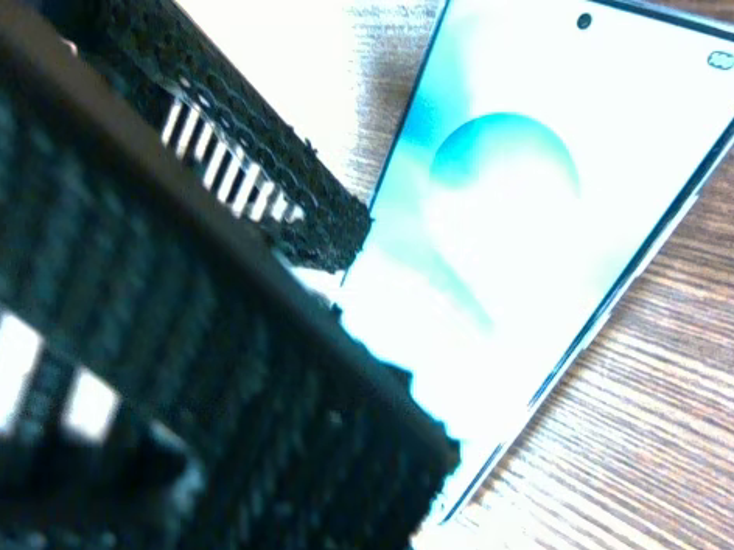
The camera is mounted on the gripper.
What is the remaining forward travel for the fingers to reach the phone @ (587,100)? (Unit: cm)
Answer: Approx. 4.0 cm
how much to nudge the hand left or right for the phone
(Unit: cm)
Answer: 5.5 cm right
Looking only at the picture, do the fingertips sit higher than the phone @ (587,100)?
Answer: No
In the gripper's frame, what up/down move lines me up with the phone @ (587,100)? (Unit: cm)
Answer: 6.1 cm up
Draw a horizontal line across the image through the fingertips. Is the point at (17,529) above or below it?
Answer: Below
